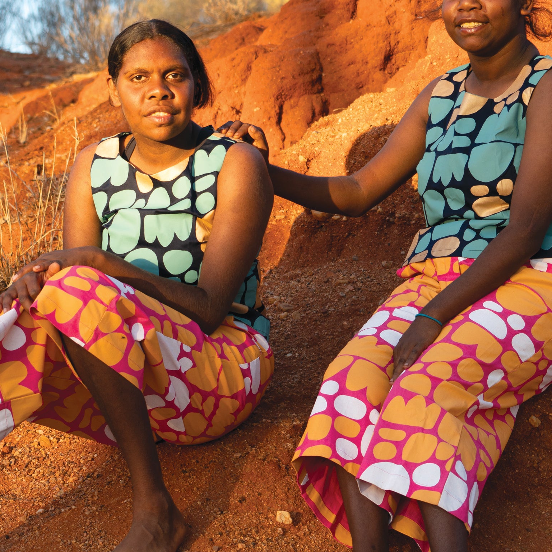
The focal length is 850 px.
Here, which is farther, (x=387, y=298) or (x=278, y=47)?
(x=278, y=47)

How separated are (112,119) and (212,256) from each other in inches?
138

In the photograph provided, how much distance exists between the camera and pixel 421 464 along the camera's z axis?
200cm

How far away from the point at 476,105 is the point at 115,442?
149cm

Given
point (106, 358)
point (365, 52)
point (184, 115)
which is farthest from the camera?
point (365, 52)

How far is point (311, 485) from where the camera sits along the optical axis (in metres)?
2.24

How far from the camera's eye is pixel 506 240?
7.52 ft

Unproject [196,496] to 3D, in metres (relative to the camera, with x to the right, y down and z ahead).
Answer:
(-0.23, 0.64, 2.45)

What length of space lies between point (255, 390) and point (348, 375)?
346mm

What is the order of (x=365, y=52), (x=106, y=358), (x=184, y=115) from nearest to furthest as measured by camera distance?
(x=106, y=358) → (x=184, y=115) → (x=365, y=52)

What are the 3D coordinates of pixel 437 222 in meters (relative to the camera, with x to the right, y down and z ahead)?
(0.50, -0.17, 2.64)

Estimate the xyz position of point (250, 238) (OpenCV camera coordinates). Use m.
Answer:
(-0.07, -0.11, 2.41)

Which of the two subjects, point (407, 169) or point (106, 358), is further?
point (407, 169)

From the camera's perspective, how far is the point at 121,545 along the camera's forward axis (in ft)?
7.08

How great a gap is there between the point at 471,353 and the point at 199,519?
0.88 meters

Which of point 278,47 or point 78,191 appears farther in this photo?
point 278,47

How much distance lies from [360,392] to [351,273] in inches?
52.9

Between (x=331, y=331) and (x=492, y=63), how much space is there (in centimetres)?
113

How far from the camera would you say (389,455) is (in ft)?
6.64

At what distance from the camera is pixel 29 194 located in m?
4.26

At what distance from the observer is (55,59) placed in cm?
1130

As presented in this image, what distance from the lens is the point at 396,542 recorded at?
2.36 m

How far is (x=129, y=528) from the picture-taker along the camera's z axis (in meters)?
2.29
